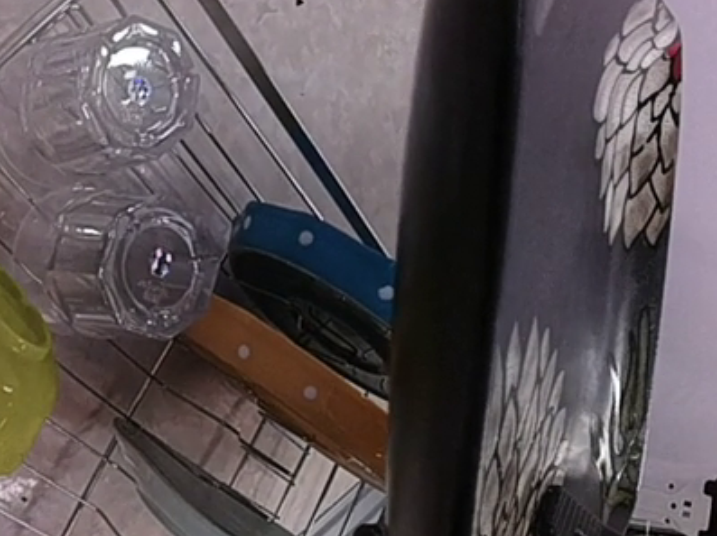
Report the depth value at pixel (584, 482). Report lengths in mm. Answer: 210
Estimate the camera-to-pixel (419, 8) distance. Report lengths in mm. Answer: 674
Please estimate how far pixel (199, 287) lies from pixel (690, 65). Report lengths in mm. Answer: 618
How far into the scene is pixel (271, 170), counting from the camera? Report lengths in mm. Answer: 502
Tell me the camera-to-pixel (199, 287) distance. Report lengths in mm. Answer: 302
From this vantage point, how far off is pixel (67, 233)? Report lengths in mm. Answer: 283
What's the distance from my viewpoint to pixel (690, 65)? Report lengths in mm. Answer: 640
